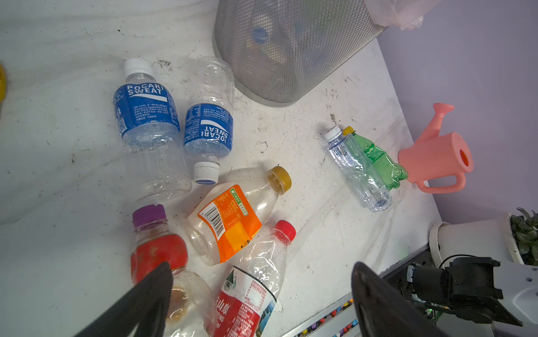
- If I drag the red cap at x=284, y=228 straight toward the green-labelled bottle at x=391, y=171, which way does it move in the image, right or left?
- right
- Of the two upright gridlines in a rule-of-thirds overlay, which one, left or right, is more distant from the green-labelled bottle at x=391, y=171?
- left
